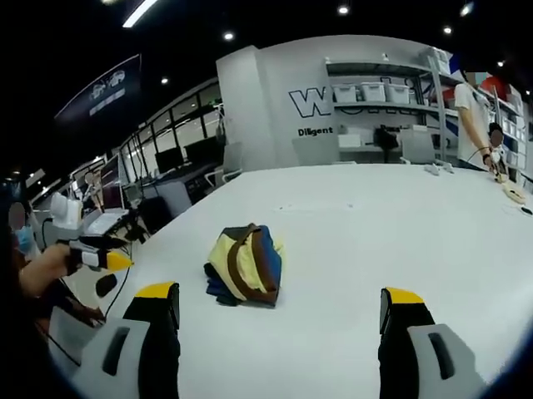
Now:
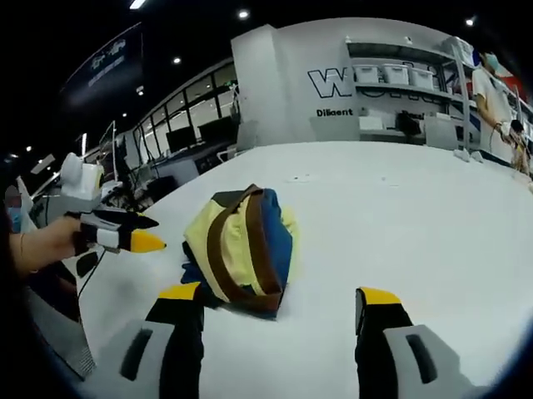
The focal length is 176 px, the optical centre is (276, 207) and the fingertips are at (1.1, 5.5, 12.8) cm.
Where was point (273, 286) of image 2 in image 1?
[272, 287]
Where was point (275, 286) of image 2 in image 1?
[273, 287]
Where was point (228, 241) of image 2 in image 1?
[242, 262]
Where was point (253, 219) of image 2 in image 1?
[257, 248]
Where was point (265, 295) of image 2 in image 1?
[267, 293]
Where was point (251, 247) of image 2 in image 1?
[257, 265]
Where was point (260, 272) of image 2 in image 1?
[263, 280]
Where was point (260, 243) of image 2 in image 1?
[262, 263]
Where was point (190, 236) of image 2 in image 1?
[213, 260]
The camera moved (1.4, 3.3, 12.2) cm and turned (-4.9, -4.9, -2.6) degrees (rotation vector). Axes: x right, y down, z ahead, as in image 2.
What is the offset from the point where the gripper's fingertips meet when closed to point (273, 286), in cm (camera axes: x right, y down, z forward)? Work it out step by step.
Match in image 1: (272, 287)
Lens distortion: too large to triangulate
Depth ≈ 15.5 cm
Right of the camera ≈ -0.3 cm
Down from the camera ≈ 7.5 cm
From the fingertips = (right, down, depth) − fingertips = (-0.3, 7.5, 15.5) − (1.1, 5.5, 12.8) = (-1.4, 2.0, 2.7) cm
Would closing now pinch that exact spot? no
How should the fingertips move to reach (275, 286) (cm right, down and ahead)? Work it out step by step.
Match in image 1: (273, 287)
Lens distortion: too large to triangulate
Depth ≈ 15.5 cm
Right of the camera ≈ -0.1 cm
Down from the camera ≈ 7.4 cm
From the fingertips = (right, down, depth) − fingertips = (-0.1, 7.4, 15.5) − (1.1, 5.5, 12.8) = (-1.2, 1.9, 2.7) cm
Would closing now pinch that exact spot? no
